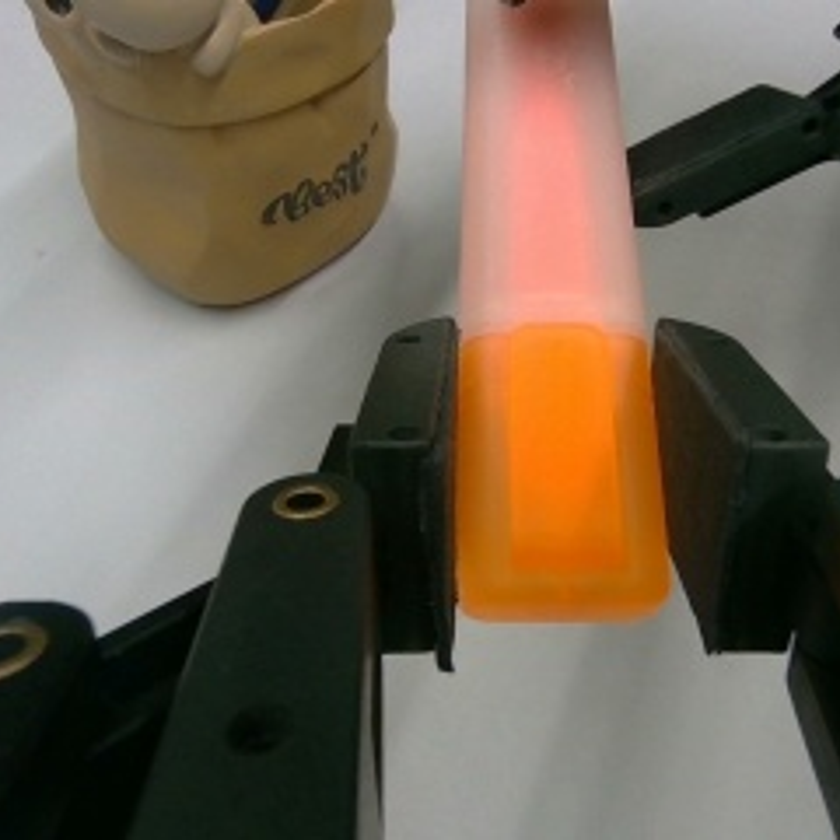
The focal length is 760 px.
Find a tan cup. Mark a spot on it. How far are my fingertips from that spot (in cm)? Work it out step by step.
Where the fingertips would meet: pixel (536, 387), depth ≈ 10.8 cm
Tan cup: pixel (239, 162), depth ≈ 17.2 cm
Ahead = object depth − fingertip depth = 17.2 − 10.8 = 6.4 cm
Right of the fingertips ≈ -6.5 cm
Down from the fingertips ≈ -5.4 cm
Distance = √(ahead² + right² + down²) = √(6.4² + (-6.5)² + (-5.4)²) = 10.6 cm
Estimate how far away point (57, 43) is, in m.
0.155
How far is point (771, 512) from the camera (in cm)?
7.4
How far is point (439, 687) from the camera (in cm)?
16.9
